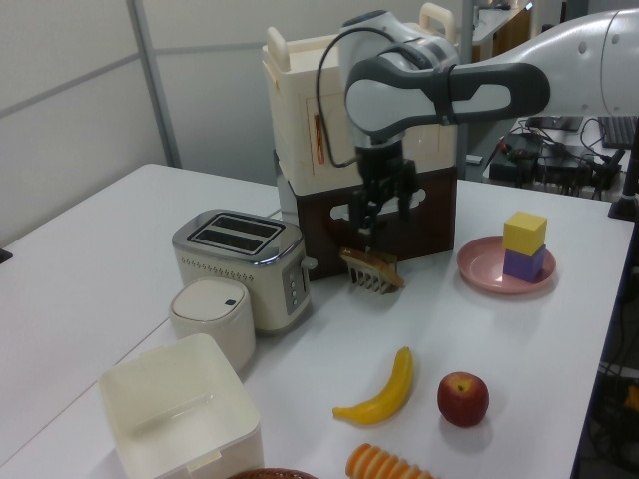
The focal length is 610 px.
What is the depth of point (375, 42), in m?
0.826
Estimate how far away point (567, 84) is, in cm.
63.8
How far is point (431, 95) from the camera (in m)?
0.703
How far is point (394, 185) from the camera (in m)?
0.972
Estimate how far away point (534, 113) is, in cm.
66.5
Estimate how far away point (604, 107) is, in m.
0.642
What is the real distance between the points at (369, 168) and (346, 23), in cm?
21.3
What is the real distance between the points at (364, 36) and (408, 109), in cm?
15.9
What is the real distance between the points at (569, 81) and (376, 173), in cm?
34.7
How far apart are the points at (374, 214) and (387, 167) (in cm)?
8.2
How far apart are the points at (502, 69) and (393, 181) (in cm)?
34.2
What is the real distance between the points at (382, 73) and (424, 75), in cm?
5.5
